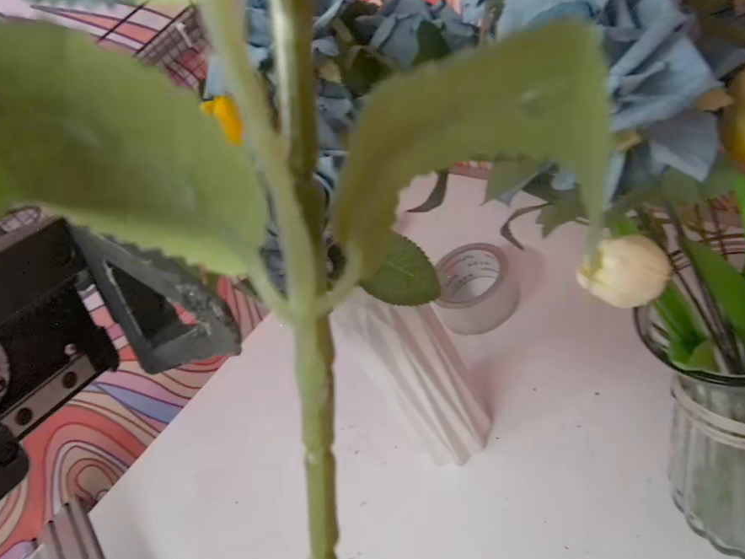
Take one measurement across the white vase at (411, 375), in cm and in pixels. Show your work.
Actual size ≈ 7.3 cm
Edges: (388, 395), (452, 343)
Size in pixels = √((452 - 388)² + (395 - 343)²) = 82 px
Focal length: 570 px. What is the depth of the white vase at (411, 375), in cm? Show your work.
Depth = focal length × actual size / size in pixels = 570 × 7.3 / 82 = 50.7 cm
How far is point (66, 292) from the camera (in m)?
0.225
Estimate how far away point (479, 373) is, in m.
0.626
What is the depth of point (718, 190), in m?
0.270
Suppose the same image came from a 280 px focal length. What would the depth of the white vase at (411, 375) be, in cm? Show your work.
Depth = focal length × actual size / size in pixels = 280 × 7.3 / 82 = 24.9 cm
